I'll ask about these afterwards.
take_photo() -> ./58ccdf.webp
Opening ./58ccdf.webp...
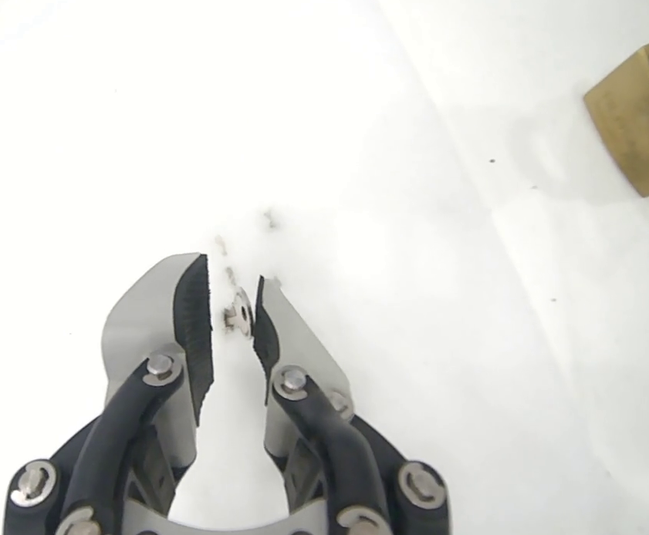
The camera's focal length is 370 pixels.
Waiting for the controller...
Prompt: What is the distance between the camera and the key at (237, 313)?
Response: 0.157 meters

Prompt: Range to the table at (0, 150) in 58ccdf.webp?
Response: 0.167 meters

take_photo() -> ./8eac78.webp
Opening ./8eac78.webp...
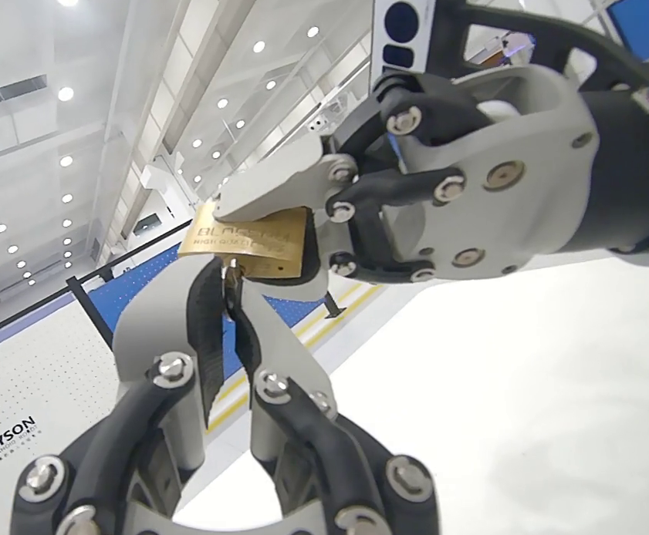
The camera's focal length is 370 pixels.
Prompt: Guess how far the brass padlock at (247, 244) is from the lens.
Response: 0.139 meters

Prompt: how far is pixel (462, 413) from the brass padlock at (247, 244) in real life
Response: 0.349 meters

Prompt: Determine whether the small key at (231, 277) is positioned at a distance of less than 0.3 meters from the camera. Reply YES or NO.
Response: YES

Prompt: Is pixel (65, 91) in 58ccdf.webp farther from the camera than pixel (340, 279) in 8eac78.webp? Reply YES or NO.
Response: NO

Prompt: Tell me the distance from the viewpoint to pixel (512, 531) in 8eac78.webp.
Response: 0.269 meters

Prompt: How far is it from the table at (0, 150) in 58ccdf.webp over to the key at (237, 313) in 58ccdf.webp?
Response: 0.161 meters

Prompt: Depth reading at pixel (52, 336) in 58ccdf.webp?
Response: 0.157 meters

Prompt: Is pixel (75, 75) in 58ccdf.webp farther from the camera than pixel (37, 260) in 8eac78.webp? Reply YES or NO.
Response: NO

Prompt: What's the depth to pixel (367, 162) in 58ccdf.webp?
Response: 0.164 meters

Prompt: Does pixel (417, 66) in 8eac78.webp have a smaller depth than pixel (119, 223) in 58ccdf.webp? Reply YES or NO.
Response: NO

